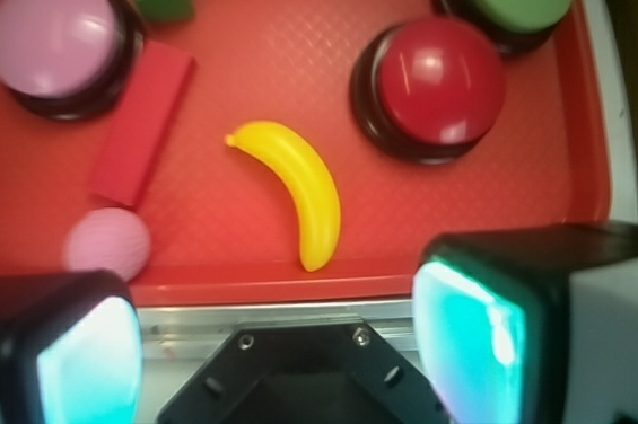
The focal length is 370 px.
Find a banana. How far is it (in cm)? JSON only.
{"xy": [269, 142], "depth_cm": 20.8}
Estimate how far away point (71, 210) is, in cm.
22.2
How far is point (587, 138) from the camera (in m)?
0.22
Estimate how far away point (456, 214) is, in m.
0.23
